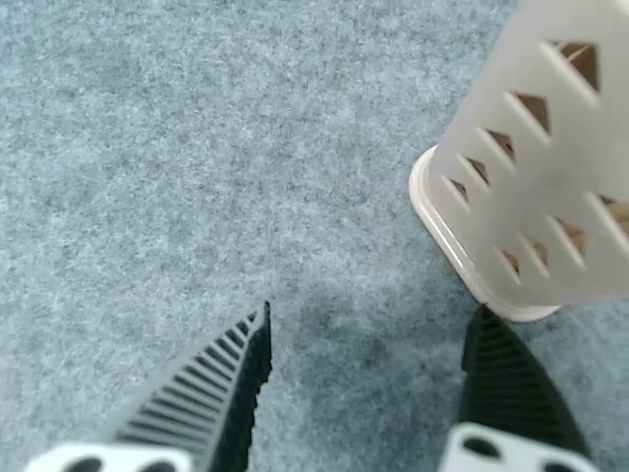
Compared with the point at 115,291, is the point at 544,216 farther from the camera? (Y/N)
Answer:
N
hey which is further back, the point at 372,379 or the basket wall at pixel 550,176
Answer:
the point at 372,379
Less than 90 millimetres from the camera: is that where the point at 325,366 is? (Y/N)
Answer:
N
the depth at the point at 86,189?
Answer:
150 millimetres
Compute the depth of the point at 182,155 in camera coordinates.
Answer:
152 millimetres
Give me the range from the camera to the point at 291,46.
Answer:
161 millimetres
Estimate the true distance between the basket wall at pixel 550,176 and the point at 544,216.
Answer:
11 millimetres
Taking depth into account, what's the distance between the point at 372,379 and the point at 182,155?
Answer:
97 millimetres
